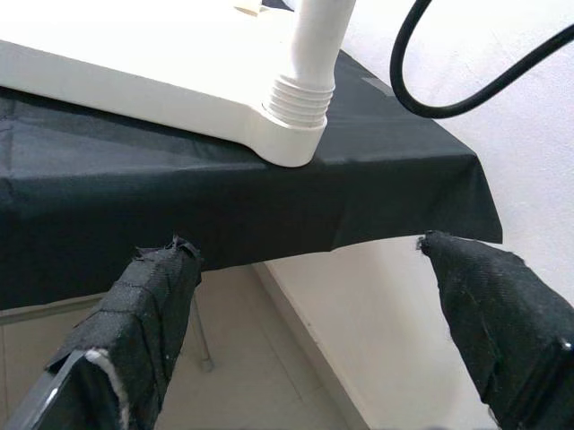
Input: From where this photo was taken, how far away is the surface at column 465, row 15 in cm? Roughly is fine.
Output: 50
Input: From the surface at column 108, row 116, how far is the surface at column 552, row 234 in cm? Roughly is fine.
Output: 51
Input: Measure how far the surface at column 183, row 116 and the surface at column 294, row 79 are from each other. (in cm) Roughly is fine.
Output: 10
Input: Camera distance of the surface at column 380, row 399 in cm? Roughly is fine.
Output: 81
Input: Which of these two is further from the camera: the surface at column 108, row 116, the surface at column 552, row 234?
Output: surface at column 552, row 234
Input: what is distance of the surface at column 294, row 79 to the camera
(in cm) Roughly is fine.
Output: 27
